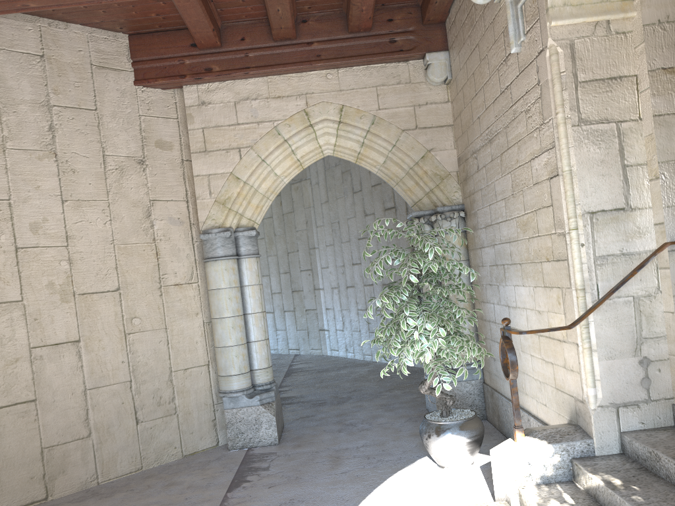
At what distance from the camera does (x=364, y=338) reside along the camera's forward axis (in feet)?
28.1

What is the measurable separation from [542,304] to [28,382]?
3302 millimetres

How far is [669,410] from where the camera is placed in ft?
8.92

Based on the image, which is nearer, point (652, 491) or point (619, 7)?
point (652, 491)

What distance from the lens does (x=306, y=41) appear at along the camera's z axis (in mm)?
4569

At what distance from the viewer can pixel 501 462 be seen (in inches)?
111

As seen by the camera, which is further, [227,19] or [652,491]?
[227,19]

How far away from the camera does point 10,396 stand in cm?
382

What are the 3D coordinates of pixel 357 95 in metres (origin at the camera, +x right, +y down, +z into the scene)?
(0.16, -1.49, 4.70)

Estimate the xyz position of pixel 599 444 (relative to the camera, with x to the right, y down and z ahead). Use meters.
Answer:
(1.22, 0.76, 2.71)

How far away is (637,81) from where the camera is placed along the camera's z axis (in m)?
2.71

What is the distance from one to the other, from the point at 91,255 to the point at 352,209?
478 cm

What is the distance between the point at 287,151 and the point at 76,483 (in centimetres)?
291

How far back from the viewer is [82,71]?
428cm

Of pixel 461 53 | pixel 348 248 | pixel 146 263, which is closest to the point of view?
pixel 461 53

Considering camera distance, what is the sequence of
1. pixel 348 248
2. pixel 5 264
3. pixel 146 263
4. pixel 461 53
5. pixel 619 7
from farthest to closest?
1. pixel 348 248
2. pixel 146 263
3. pixel 461 53
4. pixel 5 264
5. pixel 619 7

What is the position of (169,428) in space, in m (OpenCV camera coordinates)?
(-1.30, 1.15, 4.53)

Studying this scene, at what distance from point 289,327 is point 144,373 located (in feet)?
19.4

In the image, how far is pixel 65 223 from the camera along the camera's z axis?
4.12 metres

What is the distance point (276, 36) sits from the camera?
176 inches

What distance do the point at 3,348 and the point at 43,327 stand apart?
0.27 m

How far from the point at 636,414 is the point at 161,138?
3.83 metres

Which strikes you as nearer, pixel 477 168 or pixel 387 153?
pixel 477 168
